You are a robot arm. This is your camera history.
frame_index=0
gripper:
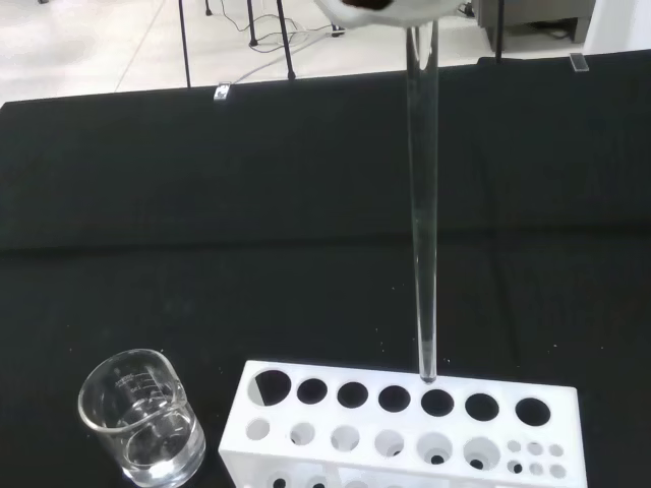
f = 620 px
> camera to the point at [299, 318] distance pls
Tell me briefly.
The point at [299, 318] sits 0.598 metres from the camera.
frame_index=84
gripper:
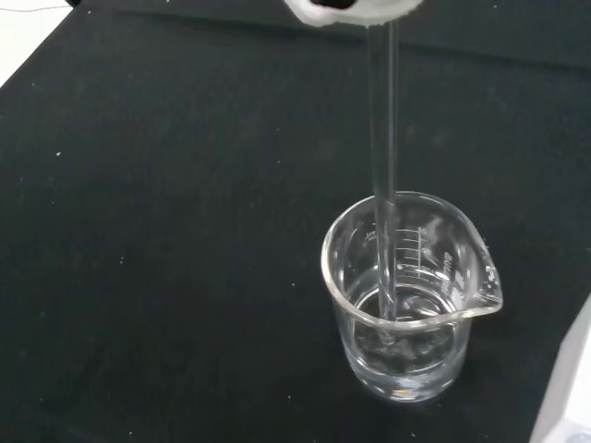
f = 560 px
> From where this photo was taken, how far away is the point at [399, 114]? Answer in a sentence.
The distance between the lens and the point at [399, 114] is 0.422 metres.
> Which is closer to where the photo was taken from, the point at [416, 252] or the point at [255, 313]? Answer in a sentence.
Of the point at [416, 252] and the point at [255, 313], the one in front from the camera's view is the point at [416, 252].
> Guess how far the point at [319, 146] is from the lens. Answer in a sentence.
Along the camera's viewing axis, the point at [319, 146] is 0.415 metres out.
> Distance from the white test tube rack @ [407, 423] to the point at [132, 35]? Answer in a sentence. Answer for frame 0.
In the real scene, the point at [132, 35] and the white test tube rack @ [407, 423] are separated by 3.020 metres, point to point.
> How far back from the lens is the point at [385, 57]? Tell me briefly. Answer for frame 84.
The point at [385, 57] is at a depth of 0.459 metres.
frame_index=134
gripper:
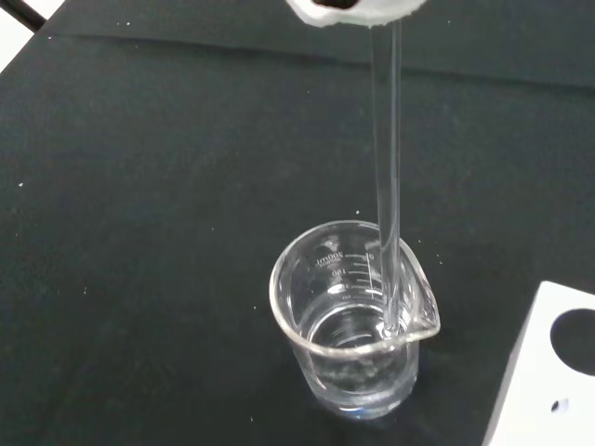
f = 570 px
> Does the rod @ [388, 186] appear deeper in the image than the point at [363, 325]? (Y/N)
Y
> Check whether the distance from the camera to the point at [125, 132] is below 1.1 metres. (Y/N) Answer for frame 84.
Y
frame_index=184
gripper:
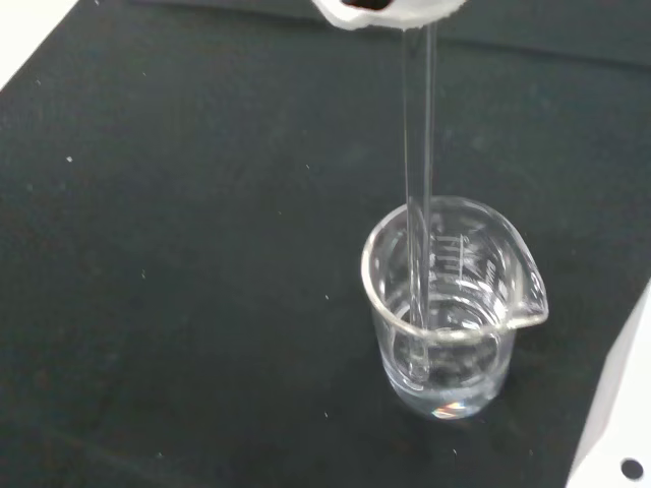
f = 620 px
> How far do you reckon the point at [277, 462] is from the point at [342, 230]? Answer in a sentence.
The estimated distance from the point at [342, 230] to the point at [277, 462] is 0.146 metres.
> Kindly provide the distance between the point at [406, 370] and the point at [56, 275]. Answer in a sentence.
From the point at [406, 370] to the point at [56, 275] it is 0.244 metres.
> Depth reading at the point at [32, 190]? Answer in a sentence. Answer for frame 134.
From where the picture was taken, the point at [32, 190] is about 0.447 metres away.
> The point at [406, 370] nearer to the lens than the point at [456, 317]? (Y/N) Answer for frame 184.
Y
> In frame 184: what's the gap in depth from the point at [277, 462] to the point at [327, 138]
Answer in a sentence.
How much farther the point at [327, 138] is than the point at [277, 462] from the camera: 0.117 metres.
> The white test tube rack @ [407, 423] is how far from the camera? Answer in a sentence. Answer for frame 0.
The z-distance from the camera to the white test tube rack @ [407, 423] is 0.411 metres.
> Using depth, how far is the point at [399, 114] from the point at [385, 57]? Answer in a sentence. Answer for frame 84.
The distance from the point at [399, 114] to the point at [385, 57] is 0.065 metres.
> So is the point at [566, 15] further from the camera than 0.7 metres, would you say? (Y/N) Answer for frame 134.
N
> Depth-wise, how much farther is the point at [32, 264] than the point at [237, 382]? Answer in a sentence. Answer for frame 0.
Measured from the camera, the point at [32, 264] sits behind the point at [237, 382] by 0.136 metres.
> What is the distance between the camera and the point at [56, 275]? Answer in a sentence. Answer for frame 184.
In camera coordinates, the point at [56, 275] has a depth of 0.403 metres.
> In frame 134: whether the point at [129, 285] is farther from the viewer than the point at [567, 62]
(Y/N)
N
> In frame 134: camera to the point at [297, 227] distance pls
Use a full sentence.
The distance between the camera and the point at [297, 227] comes out to 0.392 metres.
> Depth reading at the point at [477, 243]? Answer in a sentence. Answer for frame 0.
Measured from the camera, the point at [477, 243] is 0.646 metres away.
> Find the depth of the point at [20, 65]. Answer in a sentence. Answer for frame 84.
Seen from the camera, the point at [20, 65] lies at a depth of 0.523 metres.
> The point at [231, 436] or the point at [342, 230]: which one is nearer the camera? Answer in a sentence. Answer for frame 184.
Of the point at [231, 436] and the point at [342, 230], the shallower in depth is the point at [231, 436].
